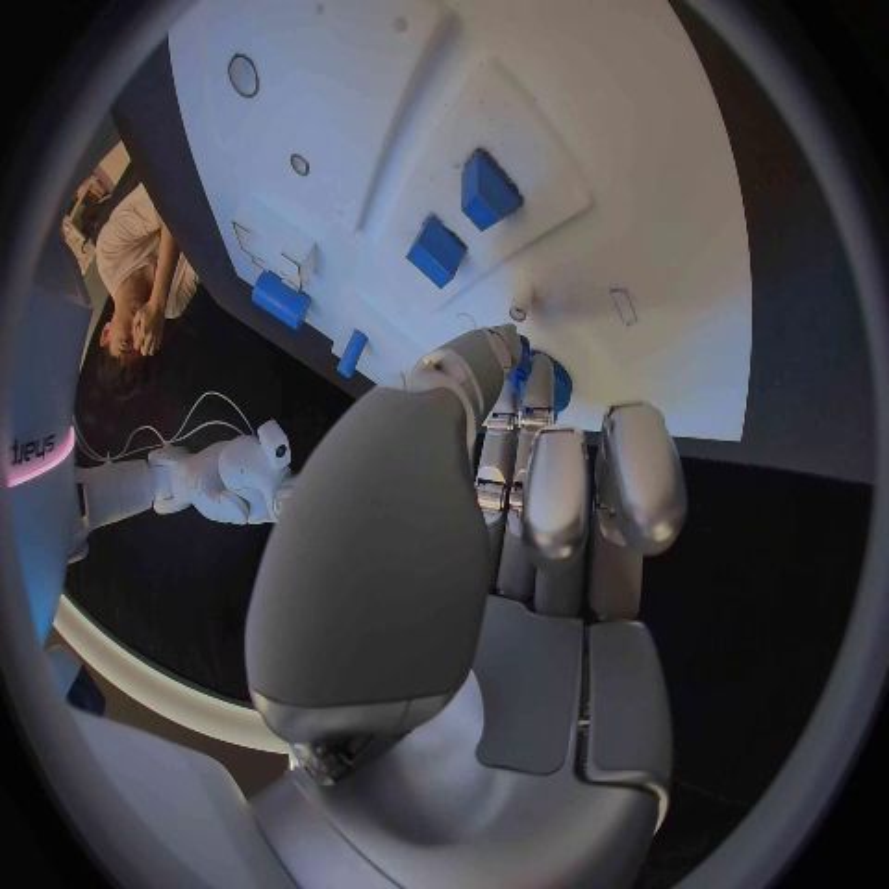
Prompt: With the gripper opened to 1.6 inches, will the blue block at pixel <436, 250> fit between the fingers?
Response: Yep.

